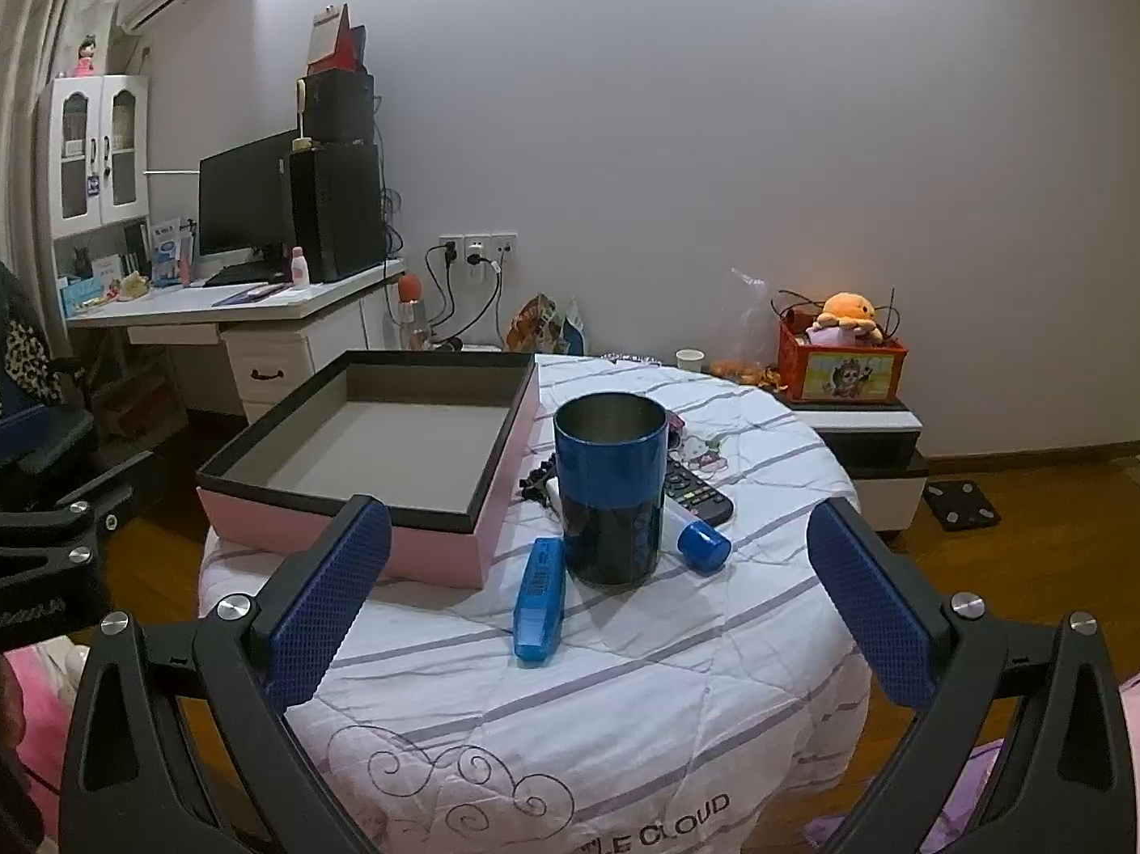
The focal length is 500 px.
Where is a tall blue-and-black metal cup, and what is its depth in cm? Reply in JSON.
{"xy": [609, 488], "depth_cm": 26.6}
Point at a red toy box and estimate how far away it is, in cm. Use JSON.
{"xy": [839, 369], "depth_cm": 118.3}
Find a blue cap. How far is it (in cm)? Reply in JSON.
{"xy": [704, 544], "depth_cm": 30.2}
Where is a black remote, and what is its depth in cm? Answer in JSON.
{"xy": [697, 494], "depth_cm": 36.9}
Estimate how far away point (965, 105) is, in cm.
106.6
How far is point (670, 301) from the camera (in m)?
1.402
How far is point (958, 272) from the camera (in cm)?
124.4
